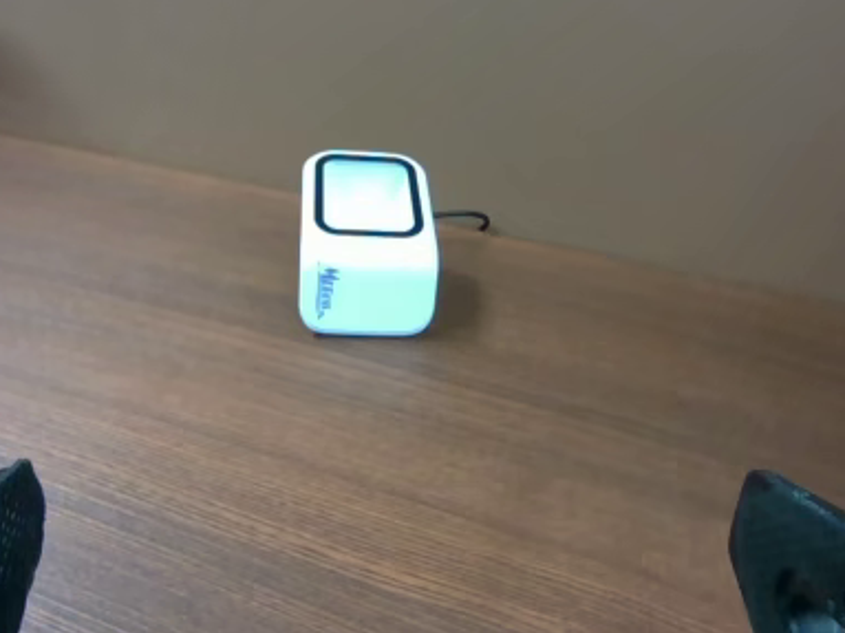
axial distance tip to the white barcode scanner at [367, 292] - 33.3 centimeters
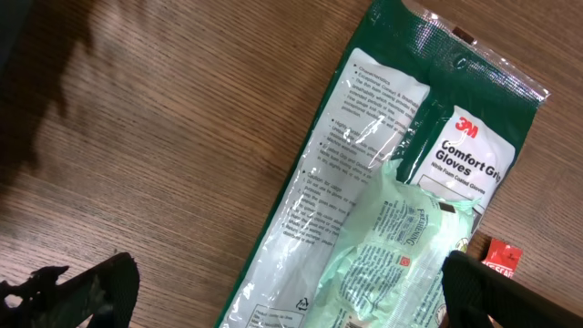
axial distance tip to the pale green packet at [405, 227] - 5.1 centimeters
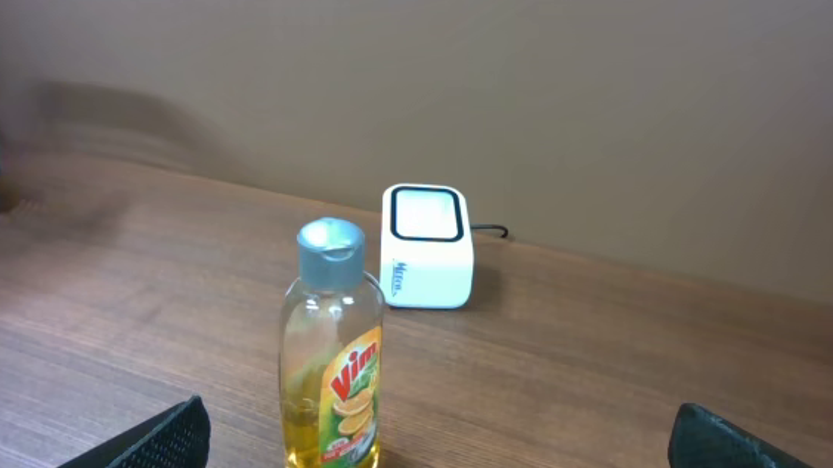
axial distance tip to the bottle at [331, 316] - 12.3 centimeters
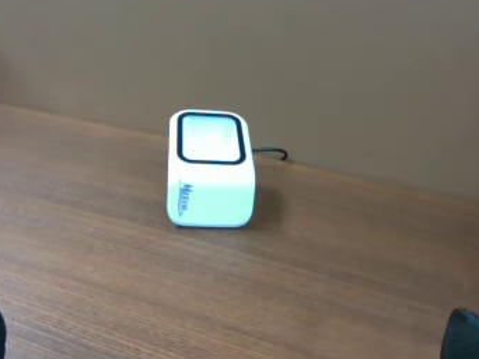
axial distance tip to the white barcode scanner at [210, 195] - 33.2 centimeters
